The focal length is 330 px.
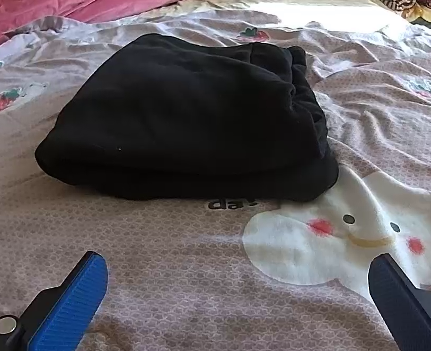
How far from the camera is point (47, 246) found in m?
0.19

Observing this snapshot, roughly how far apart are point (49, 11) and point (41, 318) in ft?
3.25

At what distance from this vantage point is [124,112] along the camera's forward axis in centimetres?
21.1

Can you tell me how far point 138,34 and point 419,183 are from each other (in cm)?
51.4

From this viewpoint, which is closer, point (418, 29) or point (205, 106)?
point (205, 106)

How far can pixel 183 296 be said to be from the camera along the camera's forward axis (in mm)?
163

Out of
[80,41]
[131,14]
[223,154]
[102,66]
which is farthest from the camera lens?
[131,14]

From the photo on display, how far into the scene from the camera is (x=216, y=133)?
199mm

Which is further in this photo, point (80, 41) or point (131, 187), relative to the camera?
point (80, 41)

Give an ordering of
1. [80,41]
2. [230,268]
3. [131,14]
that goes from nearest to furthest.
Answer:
[230,268]
[80,41]
[131,14]

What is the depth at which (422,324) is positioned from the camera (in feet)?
0.21

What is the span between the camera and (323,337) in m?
0.14

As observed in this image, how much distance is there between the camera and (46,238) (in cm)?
19.2

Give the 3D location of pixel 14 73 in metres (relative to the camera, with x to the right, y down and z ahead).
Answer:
(-0.371, -0.181, 0.492)

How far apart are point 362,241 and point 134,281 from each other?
0.435 feet

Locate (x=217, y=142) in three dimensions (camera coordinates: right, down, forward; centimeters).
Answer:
(0.1, -2.0, 19.6)

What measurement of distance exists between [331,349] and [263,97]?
0.489 ft

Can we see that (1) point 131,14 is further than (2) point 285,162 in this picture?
Yes

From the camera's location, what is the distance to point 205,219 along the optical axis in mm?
199

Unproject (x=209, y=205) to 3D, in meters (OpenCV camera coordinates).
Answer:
(-0.004, 0.019, 0.206)

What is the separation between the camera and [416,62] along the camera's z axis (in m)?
0.40

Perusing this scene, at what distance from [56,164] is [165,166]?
7.9 cm
